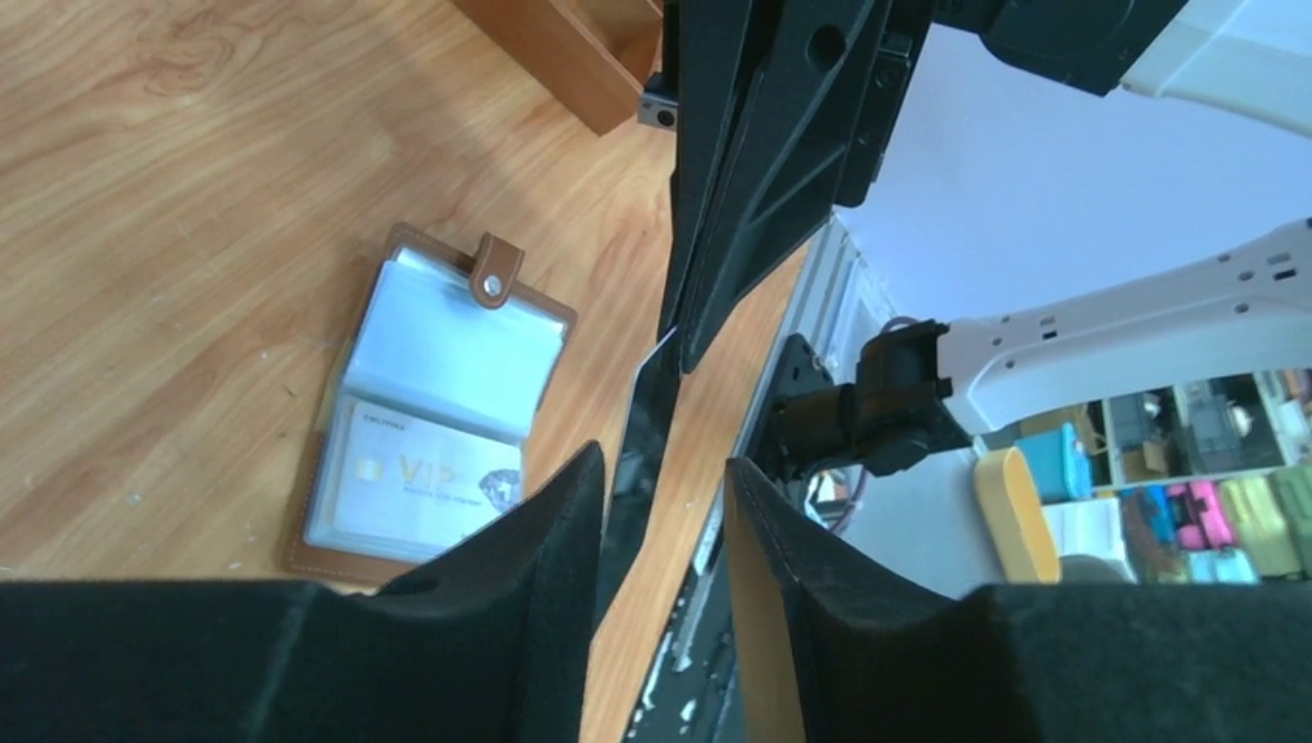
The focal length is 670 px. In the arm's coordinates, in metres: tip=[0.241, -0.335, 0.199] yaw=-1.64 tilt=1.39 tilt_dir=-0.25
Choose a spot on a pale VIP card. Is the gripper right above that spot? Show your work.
Pale VIP card: pixel (430, 479)
Going straight down, the gripper lands at: (349, 552)
Gap right in the picture ~ 0.028 m
Gap up in the picture ~ 0.037 m
Picture right, in the arm's axes = (cos(yaw), sin(yaw)) = (cos(-1.64), sin(-1.64)) = (-0.069, -0.998)
Picture up, in the arm's axes = (-sin(yaw), cos(yaw)) = (0.998, -0.069)
Move = gap right * picture right + gap up * picture up = 0.028 * (-0.069, -0.998) + 0.037 * (0.998, -0.069) = (0.035, -0.030) m
Goal = tip + move = (0.241, -0.335) + (0.035, -0.030) = (0.276, -0.365) m
Distance to move = sqrt(0.035**2 + (-0.030)**2) = 0.046 m
Lined up (within 0.02 m)? 0.046 >= 0.02, so no
